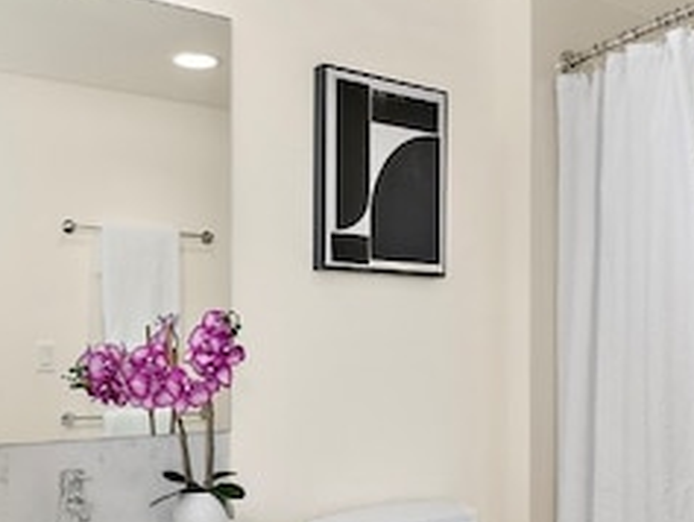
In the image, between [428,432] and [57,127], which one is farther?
[428,432]

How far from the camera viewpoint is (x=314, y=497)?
215 cm

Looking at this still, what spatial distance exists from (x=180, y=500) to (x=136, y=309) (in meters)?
0.46

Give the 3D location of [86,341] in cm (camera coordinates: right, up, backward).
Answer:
(-61, -19, -188)

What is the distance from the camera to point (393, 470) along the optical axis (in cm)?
233

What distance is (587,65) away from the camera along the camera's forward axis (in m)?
2.77

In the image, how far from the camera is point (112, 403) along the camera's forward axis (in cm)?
186

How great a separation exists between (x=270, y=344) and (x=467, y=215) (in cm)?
81

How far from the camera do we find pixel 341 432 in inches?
88.2

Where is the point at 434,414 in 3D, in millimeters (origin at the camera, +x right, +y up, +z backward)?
(258, -467, -2437)

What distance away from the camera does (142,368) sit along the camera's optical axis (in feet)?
6.12

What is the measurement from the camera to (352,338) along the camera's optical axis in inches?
90.6

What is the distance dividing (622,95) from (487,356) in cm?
84

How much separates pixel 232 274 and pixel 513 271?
959mm

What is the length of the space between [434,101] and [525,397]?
923 mm

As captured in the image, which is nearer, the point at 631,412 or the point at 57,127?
the point at 57,127

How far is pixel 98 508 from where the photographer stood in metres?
1.84

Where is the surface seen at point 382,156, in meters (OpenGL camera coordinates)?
(0.09, 0.28, -2.40)

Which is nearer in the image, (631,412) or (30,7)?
(30,7)

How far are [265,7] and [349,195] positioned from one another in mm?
529

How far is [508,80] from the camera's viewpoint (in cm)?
270
